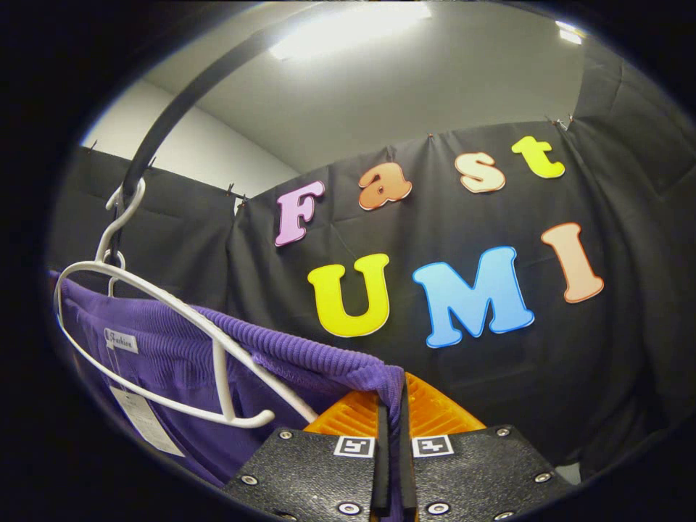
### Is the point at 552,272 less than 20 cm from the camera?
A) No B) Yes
A) No

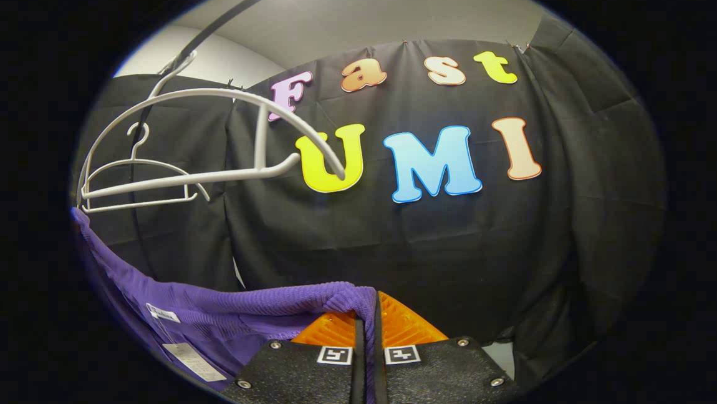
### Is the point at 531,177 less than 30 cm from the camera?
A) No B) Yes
A) No

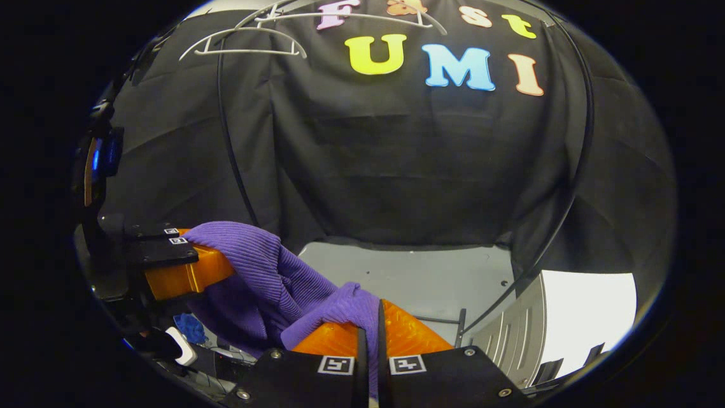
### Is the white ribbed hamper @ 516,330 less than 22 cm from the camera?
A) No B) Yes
A) No

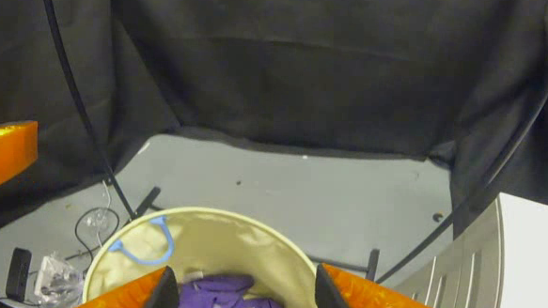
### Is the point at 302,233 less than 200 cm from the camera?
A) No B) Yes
B) Yes

